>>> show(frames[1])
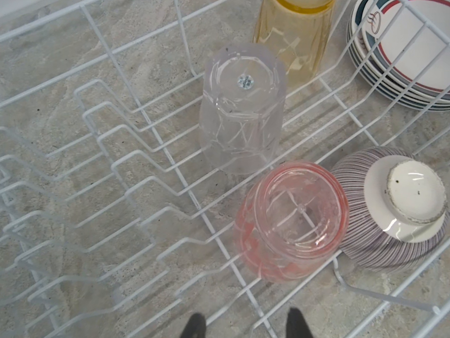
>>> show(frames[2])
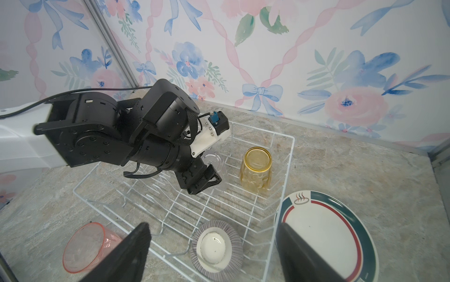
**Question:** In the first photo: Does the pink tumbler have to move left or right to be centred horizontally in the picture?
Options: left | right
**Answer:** left

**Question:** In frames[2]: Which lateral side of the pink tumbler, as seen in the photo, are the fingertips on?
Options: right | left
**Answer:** right

